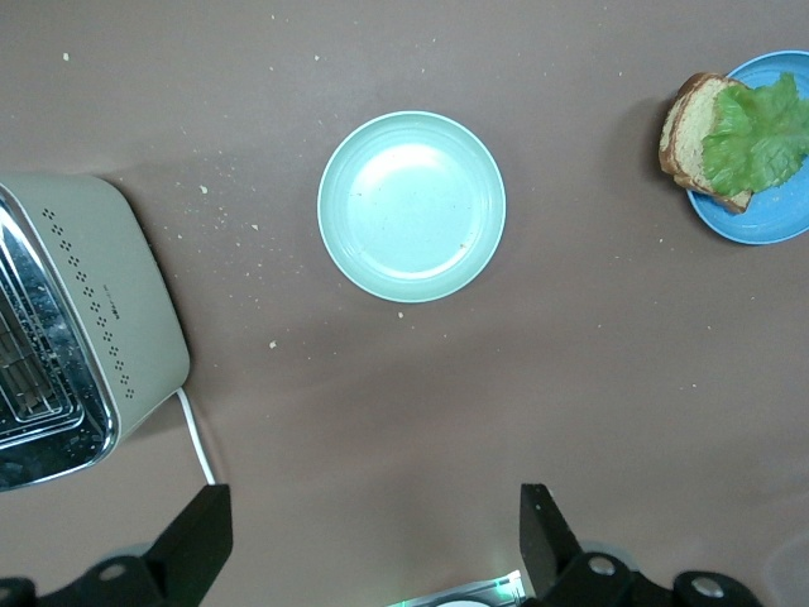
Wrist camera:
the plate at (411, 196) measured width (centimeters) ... 20
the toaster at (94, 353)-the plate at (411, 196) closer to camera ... toaster
